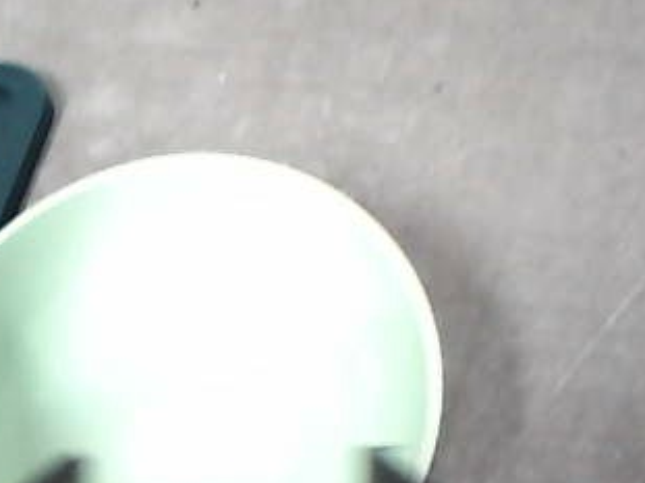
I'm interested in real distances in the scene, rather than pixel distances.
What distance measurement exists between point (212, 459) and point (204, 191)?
78mm

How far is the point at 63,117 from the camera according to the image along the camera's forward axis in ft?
1.146

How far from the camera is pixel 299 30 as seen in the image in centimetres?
35.9

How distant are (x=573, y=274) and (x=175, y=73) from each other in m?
0.163

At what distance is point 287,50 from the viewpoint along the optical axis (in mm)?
354

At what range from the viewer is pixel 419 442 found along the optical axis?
0.703 feet

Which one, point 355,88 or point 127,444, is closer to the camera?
point 127,444

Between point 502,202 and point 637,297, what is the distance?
5.0 cm

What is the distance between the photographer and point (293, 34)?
35.8cm

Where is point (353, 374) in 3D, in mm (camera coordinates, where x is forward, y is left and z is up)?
(273, -9, -38)

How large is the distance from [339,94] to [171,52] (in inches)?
2.78

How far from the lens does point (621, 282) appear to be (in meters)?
0.288

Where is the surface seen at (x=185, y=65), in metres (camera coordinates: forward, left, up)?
(0.357, 0.052, 0.068)

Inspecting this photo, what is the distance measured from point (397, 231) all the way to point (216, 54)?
0.107 metres

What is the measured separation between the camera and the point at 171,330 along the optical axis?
29.6cm

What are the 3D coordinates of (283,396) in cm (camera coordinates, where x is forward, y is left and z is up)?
(28.0, 1.2, -4.7)

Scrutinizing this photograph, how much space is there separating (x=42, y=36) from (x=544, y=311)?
0.225m

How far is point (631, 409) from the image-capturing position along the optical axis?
0.268m

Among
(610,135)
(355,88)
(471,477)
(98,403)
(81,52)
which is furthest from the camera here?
(81,52)

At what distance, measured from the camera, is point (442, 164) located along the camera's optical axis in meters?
0.318

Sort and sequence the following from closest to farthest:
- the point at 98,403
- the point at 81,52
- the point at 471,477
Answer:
the point at 471,477 < the point at 98,403 < the point at 81,52

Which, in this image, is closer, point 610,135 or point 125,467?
point 125,467

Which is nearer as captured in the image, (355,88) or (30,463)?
(30,463)
